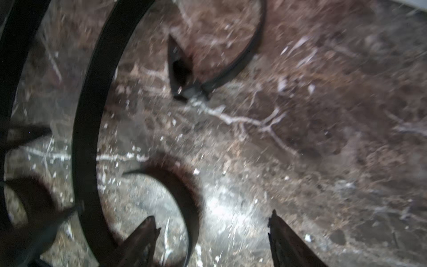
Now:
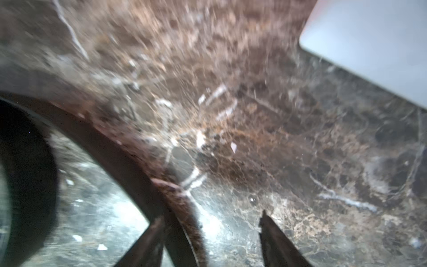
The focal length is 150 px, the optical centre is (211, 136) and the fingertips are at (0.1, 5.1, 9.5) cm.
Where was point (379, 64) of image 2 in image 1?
out of view
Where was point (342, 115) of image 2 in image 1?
[422, 54]
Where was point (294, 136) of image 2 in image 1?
[371, 76]
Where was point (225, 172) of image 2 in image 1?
[302, 111]
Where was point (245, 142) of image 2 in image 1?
[322, 84]
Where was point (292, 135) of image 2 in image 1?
[369, 75]
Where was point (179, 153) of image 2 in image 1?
[262, 96]
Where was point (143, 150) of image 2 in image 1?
[232, 94]
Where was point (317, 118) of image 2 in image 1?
[395, 58]
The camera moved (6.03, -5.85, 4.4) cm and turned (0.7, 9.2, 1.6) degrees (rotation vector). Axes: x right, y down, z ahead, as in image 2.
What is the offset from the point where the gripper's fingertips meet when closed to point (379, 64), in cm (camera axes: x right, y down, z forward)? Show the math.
Same point in image 1: out of view, so can't triangulate
Depth ≈ 11.1 cm
Right of the camera ≈ 12.5 cm
Down from the camera ≈ -5.0 cm
From the fingertips = (right, down, depth) − fingertips = (12.5, -5.0, 11.1) − (0.1, 5.1, 9.5) = (12.4, -10.1, 1.6) cm
Between the fingers? no
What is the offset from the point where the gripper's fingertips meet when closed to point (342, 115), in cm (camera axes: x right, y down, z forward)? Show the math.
Same point in image 1: (422, 54)
Lens distortion: small, but non-square pixels can throw off triangulation
Depth ≈ 12.7 cm
Right of the camera = (x − centre x) × depth ÷ focal length = (342 − 211) × 12.7 ÷ 150 = 11.1 cm
Down from the camera = (y − centre y) × depth ÷ focal length = (115 − 136) × 12.7 ÷ 150 = -1.8 cm
From the fingertips = (right, down, depth) − fingertips = (11.1, -1.8, 12.7) − (0.1, 5.1, 9.5) = (11.0, -6.9, 3.2) cm
Between the fingers? no
